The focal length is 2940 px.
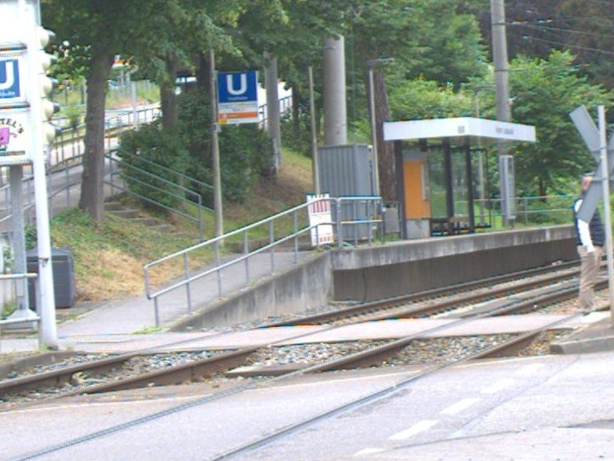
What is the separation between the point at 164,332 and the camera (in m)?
40.3

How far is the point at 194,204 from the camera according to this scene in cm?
5719

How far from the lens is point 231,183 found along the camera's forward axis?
211 ft

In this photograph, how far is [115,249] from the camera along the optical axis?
47956mm

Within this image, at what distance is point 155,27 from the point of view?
48.7 meters

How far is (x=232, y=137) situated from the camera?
64.3 meters

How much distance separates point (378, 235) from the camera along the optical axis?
6311cm

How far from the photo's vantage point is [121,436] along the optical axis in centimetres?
2095

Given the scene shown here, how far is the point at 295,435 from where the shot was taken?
19.9 m
